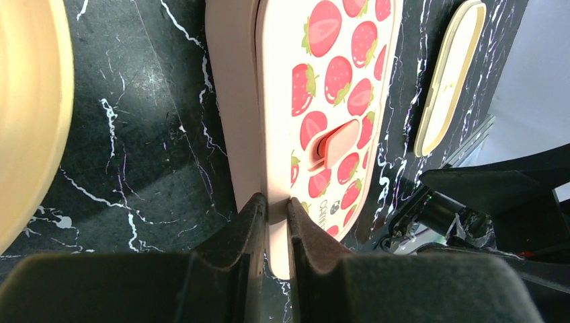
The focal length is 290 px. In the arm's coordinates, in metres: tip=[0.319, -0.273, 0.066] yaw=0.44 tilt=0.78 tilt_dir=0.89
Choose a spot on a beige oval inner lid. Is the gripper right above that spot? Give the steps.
Beige oval inner lid: at (36, 54)
Going straight down, the gripper lands at: (223, 161)
Gap right in the image ~ -0.070 m
Gap up in the image ~ 0.076 m
Image right, in the arm's axes = (cos(yaw), sin(yaw)) = (cos(0.44), sin(0.44)) = (0.905, 0.426)
Image up, in the arm's axes = (-sin(yaw), cos(yaw)) = (-0.426, 0.905)
Move = gap right * image right + gap up * image up = -0.070 * (0.905, 0.426) + 0.076 * (-0.426, 0.905) = (-0.096, 0.039) m
Target = tip + move = (0.319, -0.273) + (-0.096, 0.039) = (0.223, -0.234) m
Distance to move = sqrt((-0.096)**2 + 0.039**2) = 0.104 m
Lined up (within 0.02 m)? 0.104 >= 0.02, so no
